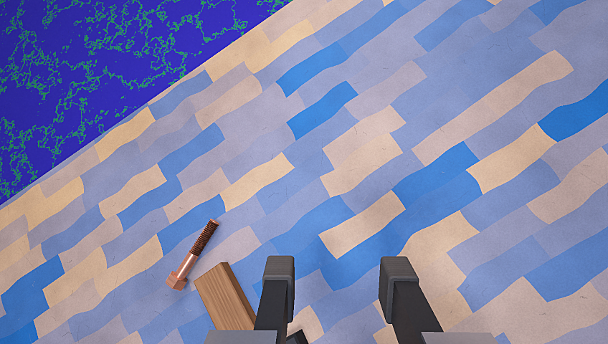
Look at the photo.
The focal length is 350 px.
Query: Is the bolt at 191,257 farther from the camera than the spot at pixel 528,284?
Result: yes
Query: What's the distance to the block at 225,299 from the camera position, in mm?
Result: The camera sees the block at 225,299 at a depth of 226 mm.
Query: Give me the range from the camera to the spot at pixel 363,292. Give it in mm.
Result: The distance from the camera to the spot at pixel 363,292 is 221 mm.
